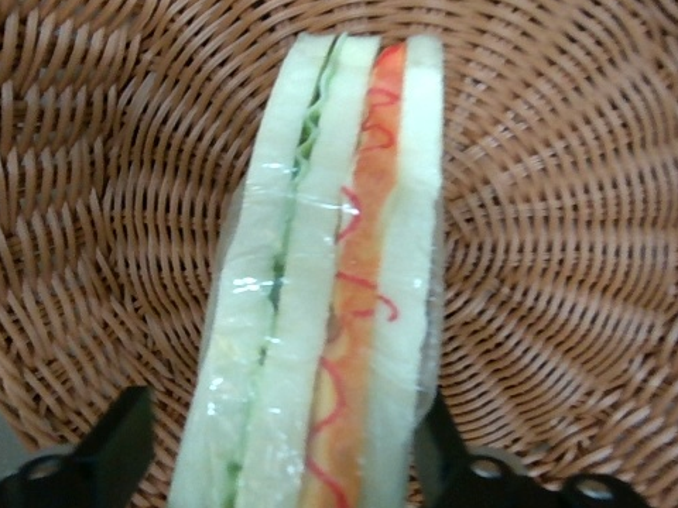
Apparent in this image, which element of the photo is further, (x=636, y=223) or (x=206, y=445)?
(x=636, y=223)

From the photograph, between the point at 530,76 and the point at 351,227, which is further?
the point at 530,76

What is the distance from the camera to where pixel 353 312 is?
0.13 m

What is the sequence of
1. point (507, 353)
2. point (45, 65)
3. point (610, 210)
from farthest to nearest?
point (507, 353) → point (610, 210) → point (45, 65)

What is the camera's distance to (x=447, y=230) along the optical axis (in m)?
0.20

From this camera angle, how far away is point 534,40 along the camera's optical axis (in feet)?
0.58

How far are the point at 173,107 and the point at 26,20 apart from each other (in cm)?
5.2

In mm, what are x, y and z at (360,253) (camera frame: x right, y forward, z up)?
(5, 133, 0)

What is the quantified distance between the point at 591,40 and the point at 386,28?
0.218 ft

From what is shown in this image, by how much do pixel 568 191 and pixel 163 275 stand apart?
153 millimetres

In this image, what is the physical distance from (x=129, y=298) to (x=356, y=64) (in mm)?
130

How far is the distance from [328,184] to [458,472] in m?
0.07

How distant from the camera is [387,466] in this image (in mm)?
119

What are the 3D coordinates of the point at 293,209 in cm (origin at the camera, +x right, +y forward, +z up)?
(-1.2, 13.7, 1.1)

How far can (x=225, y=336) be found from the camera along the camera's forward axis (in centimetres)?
12.4

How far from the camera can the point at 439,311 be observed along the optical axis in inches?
5.36

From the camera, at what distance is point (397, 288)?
131mm

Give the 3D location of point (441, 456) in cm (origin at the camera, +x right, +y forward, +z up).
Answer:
(2.2, 12.0, -4.4)

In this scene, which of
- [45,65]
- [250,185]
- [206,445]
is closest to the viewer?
[206,445]

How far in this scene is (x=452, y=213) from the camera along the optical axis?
197 mm

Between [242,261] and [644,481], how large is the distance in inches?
6.67

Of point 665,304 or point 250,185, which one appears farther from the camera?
point 665,304

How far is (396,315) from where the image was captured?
12.9 centimetres
